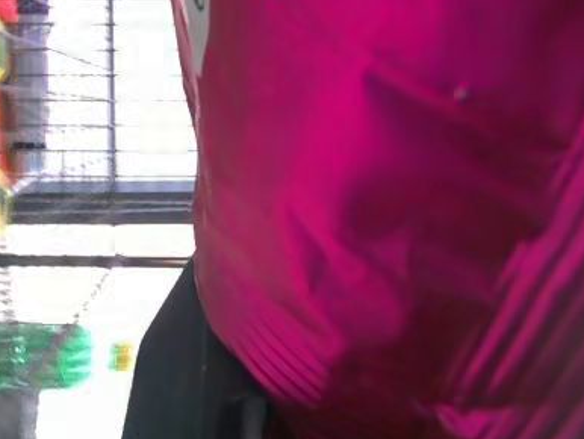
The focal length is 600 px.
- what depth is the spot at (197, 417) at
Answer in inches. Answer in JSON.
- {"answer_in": 2.5}
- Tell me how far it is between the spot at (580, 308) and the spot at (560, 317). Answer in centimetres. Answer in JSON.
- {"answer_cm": 0.2}
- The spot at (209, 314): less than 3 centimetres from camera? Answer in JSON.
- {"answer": false}
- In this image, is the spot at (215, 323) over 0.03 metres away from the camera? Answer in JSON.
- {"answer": true}
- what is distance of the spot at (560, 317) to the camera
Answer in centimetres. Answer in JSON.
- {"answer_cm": 5.5}
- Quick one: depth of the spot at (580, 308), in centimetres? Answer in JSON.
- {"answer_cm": 5.4}
